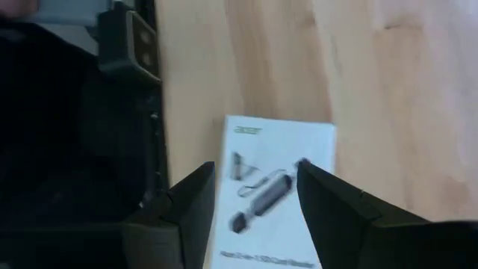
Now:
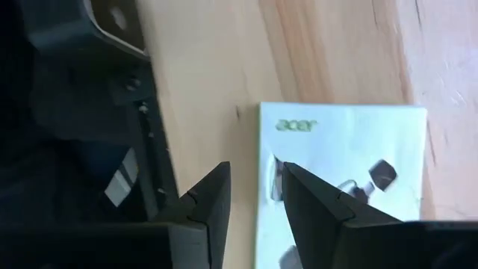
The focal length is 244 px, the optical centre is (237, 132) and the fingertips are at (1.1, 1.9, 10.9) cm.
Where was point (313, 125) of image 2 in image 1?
[259, 131]
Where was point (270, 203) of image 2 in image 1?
[227, 180]
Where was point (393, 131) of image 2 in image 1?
[313, 137]
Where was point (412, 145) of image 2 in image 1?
[324, 149]
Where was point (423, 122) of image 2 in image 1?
[332, 135]
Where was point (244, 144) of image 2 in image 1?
[215, 141]
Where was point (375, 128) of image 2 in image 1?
[300, 136]
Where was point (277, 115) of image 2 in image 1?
[237, 122]
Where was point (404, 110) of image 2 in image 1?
[320, 126]
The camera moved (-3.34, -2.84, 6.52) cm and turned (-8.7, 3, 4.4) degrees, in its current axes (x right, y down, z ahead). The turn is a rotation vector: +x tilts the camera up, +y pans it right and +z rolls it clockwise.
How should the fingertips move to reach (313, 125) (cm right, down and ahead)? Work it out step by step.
Same point in image 1: (259, 131)
Lens distortion: small
Corrected for the turn = (259, 131) rotated by (8.7, -3, -4.4) degrees = (245, 93)
Shift in x = 245 - 313 = -68 px
Pixels from centre = 245 - 237 = 8 px
Depth = (focal length · move right - pixels from centre · move ahead) / shift = (244 · (-3.34) - 8 · 6.52) / (-68) = (-814.96 - 52.16) / (-68) = -867.12 / (-68) = 12.8 cm
Right of the camera = (x - centre x) · depth / focal length = (313 - 237) · 12.8 / 244 = 4.0 cm
Down from the camera = (y - centre y) · depth / focal length = (125 - 132) · 12.8 / 244 = -0.4 cm
Offset = (right, down, depth) - fingertips = (4.0, -0.4, 12.8) - (1.1, 1.9, 10.9) = (2.9, -2.3, 1.9) cm
Between the fingers? no
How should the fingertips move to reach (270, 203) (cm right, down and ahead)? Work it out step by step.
Same point in image 1: (227, 180)
Lens distortion: small
Corrected for the turn = (227, 180) rotated by (8.7, -3, -4.4) degrees = (217, 144)
Shift in y = 144 - 203 = -59 px
Pixels from centre = 144 - 132 = 12 px
Depth = (focal length · move down - pixels from centre · move ahead) / shift = (244 · (-2.84) - 12 · 6.52) / (-59) = (-692.96 - 78.24) / (-59) = -771.2 / (-59) = 13.1 cm
Right of the camera = (x - centre x) · depth / focal length = (270 - 237) · 13.1 / 244 = 1.8 cm
Down from the camera = (y - centre y) · depth / focal length = (203 - 132) · 13.1 / 244 = 3.8 cm
Offset = (right, down, depth) - fingertips = (1.8, 3.8, 13.1) - (1.1, 1.9, 10.9) = (0.7, 1.9, 2.2) cm
Between the fingers? no
